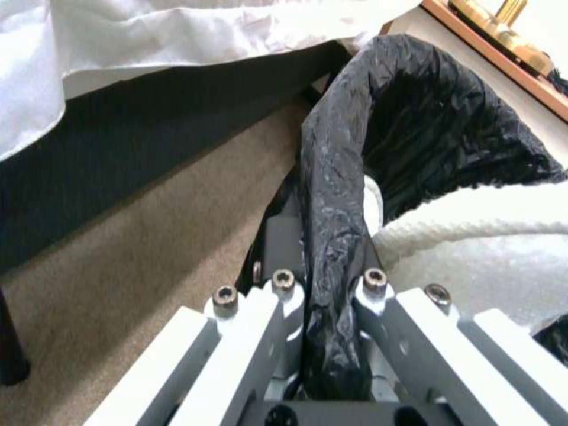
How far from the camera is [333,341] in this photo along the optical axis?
0.284 ft

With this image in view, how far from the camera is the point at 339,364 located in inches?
3.34

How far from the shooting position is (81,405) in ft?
1.202

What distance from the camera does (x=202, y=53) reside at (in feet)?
0.638

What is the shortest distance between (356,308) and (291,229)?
0.034 metres

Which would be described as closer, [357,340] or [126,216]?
[357,340]

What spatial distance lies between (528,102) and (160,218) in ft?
2.190

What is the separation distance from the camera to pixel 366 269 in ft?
0.313

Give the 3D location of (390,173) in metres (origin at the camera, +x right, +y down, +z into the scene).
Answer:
(0.080, -0.021, 0.209)

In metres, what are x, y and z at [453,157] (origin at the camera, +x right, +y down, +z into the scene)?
(0.118, -0.028, 0.195)

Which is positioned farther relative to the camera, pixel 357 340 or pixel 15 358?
pixel 15 358

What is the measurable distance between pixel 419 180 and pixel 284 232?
0.461ft

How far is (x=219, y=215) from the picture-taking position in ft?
2.049

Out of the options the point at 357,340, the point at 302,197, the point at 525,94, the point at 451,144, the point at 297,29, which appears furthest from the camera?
the point at 525,94

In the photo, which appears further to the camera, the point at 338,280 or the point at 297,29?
the point at 297,29

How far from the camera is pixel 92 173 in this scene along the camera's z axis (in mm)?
261

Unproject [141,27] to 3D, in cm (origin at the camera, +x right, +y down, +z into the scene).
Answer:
(-7.0, -6.9, 14.4)

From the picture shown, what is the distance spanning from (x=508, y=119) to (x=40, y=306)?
55.5cm

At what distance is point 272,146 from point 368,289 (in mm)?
767

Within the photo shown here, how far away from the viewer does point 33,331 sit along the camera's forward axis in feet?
1.271

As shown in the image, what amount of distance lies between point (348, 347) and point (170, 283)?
0.469 m

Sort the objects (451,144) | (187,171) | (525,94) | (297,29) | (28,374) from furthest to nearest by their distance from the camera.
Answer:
(187,171) > (525,94) > (28,374) > (297,29) > (451,144)

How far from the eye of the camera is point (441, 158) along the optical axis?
197 millimetres
